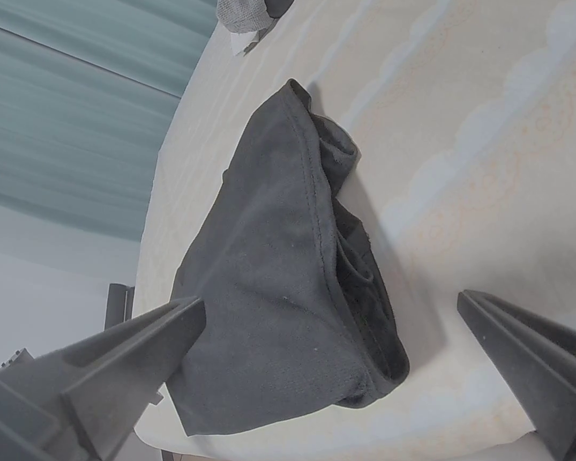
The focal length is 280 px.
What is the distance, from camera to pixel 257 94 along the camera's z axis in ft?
1.035

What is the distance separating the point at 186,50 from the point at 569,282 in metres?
1.793

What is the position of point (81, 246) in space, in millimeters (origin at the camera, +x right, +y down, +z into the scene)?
(-1868, 234, 2287)

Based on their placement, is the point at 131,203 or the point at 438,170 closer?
the point at 438,170

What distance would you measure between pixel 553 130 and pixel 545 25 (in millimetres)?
47

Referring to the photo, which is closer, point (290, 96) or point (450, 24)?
point (450, 24)

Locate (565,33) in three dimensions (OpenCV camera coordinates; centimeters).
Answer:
(10.3, -6.7, 5.4)

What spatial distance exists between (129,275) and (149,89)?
1689mm

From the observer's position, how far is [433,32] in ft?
0.357

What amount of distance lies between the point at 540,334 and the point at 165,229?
0.725 metres

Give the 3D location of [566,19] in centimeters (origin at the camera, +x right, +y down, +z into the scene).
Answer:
(10.6, -7.4, 5.2)

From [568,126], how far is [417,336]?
9.8cm

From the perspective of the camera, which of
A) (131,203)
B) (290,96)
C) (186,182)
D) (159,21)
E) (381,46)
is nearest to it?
(381,46)

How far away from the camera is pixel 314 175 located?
0.153 metres

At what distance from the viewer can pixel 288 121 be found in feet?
0.587

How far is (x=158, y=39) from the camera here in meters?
1.269

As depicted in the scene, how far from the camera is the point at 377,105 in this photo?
14.1 cm

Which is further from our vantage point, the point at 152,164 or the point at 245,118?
the point at 152,164

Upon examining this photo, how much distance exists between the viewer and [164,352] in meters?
0.082

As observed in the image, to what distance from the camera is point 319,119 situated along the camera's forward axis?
175 millimetres

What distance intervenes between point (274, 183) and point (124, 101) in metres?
1.849

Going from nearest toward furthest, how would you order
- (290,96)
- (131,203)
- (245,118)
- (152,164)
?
(290,96), (245,118), (152,164), (131,203)

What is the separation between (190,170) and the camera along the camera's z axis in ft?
1.856
